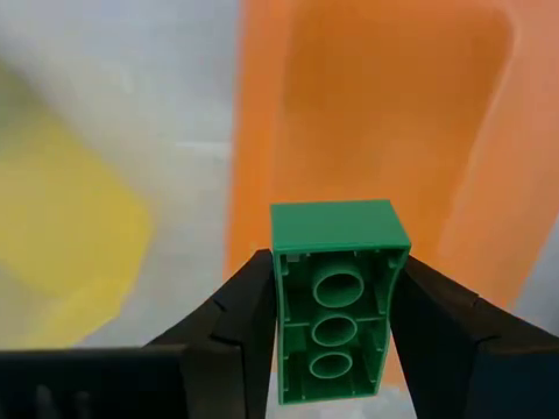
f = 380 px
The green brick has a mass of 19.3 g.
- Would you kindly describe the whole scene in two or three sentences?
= A green toy brick with three round tubes visible on its hollow underside is held between two black gripper fingers. Behind it is a blurry orange object that looks like a tray or bin, with a blurry yellow object to the left. The surface in the background is pale grey.
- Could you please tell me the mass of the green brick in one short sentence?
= The green brick has a mass of 19.3 g.
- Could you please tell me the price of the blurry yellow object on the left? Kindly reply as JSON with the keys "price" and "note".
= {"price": null, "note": "The price can't be told from the photo."}
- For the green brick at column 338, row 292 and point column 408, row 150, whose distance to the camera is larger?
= point column 408, row 150
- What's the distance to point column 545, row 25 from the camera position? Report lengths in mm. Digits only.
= 168
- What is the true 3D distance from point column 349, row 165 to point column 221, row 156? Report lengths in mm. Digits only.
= 72
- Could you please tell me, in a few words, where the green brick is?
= Between the black gripper fingers
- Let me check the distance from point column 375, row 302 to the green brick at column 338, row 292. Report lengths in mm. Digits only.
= 12
